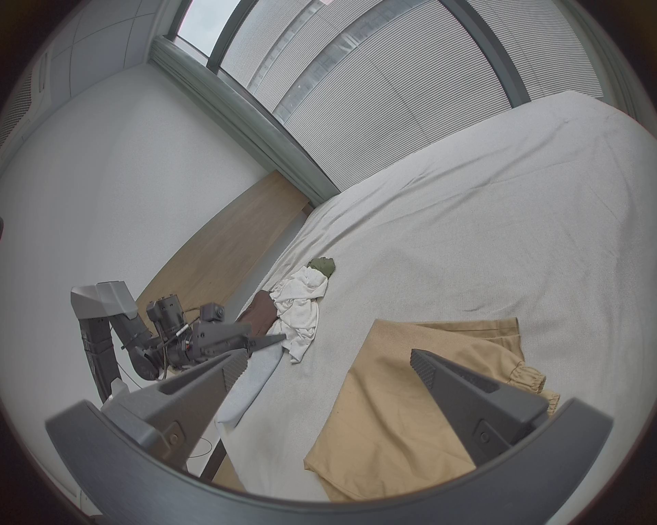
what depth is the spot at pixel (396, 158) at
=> 1020 millimeters.
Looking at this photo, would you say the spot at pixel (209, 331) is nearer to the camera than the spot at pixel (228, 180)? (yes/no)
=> Yes.
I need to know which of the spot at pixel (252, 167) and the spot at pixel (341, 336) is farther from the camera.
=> The spot at pixel (252, 167).
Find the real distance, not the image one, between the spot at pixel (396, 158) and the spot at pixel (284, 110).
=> 892 millimeters.
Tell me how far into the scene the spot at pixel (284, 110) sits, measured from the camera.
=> 1043 millimeters.
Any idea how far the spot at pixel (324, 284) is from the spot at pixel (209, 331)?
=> 353 millimeters.
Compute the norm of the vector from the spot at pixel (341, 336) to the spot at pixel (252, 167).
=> 1457 millimeters.
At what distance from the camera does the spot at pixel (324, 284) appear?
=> 507 millimeters.
